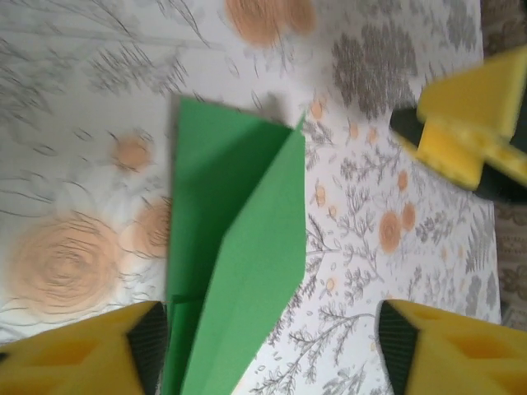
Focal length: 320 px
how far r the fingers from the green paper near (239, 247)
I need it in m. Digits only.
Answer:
0.07
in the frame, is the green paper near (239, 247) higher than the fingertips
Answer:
yes
